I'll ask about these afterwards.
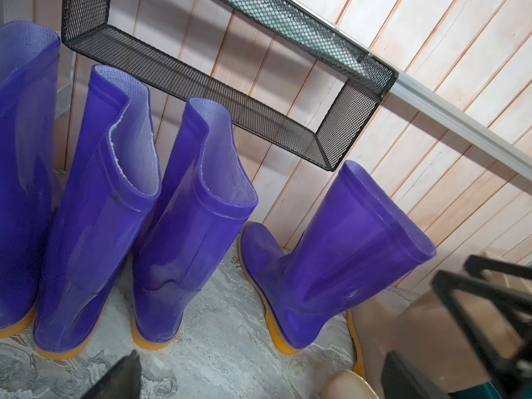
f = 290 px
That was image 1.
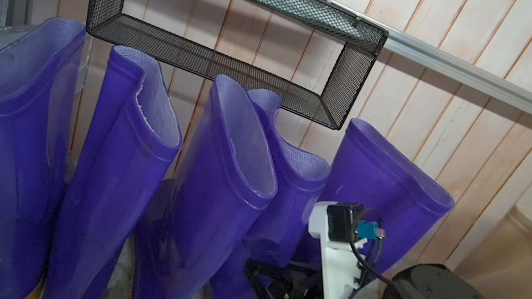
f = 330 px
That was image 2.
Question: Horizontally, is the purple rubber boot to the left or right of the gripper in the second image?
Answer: left

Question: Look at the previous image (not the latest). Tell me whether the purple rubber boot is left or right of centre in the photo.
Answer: right

